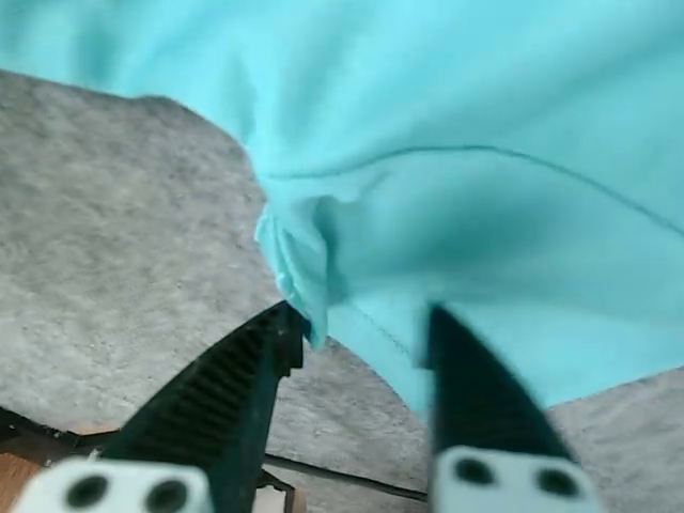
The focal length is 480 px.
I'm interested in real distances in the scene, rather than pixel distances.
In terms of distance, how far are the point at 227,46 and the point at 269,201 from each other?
0.04m

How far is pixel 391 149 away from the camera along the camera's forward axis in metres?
0.11

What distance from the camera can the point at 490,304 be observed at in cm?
13.4

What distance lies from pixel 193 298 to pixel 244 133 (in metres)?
0.07

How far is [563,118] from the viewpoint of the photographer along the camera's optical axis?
10.1cm

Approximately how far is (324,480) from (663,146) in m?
0.20

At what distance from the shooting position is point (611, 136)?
10.2 centimetres

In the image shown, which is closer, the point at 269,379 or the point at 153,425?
the point at 153,425

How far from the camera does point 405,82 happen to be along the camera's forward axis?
0.10 metres

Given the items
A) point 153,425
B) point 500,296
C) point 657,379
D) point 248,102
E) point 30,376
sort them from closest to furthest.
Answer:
point 153,425
point 248,102
point 500,296
point 657,379
point 30,376

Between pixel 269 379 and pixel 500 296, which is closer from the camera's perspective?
pixel 269 379

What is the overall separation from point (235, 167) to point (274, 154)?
0.058ft

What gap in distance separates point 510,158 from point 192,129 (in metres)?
0.08

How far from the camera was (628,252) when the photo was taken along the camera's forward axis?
0.384 ft

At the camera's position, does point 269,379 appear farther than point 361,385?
No

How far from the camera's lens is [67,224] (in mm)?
148

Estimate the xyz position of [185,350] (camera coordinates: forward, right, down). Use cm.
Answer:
(18.1, -5.6, 3.7)

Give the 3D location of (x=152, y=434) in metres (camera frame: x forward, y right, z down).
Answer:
(0.084, -0.032, 0.032)

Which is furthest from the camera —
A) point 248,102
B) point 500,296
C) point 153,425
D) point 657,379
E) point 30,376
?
point 30,376

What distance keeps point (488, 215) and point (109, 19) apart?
0.09 meters

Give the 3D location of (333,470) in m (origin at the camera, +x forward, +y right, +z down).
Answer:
(0.224, -0.001, 0.102)

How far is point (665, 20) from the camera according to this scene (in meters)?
0.09

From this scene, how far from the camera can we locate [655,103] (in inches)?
3.79
